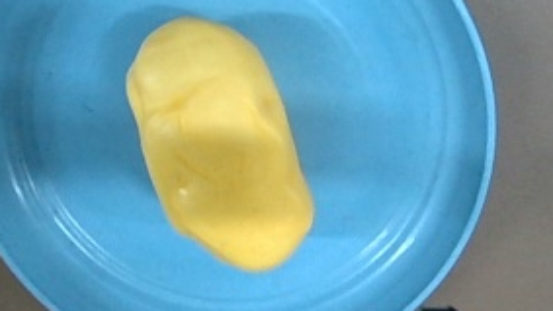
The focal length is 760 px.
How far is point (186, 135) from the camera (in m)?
0.242
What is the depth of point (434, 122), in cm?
28.2
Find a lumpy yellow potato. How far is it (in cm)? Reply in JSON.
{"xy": [206, 100], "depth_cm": 24.2}
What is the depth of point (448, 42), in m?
0.271
